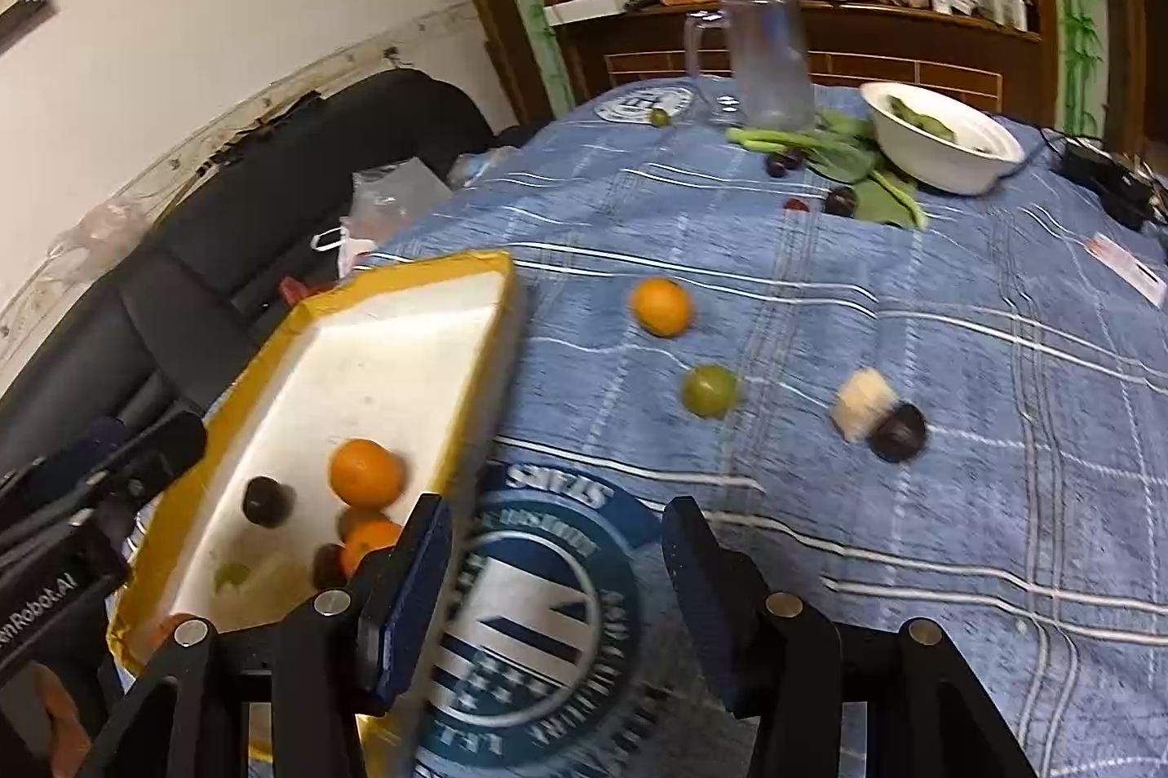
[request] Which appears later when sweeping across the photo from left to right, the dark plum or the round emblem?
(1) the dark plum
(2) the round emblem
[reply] 1
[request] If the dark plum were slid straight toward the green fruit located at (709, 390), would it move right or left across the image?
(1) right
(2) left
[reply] 2
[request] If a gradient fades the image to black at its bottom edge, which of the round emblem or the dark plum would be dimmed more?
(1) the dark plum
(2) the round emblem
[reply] 2
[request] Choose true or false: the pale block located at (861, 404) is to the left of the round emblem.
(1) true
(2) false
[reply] 2
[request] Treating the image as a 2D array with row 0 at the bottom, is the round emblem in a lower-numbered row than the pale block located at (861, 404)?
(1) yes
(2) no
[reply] 1
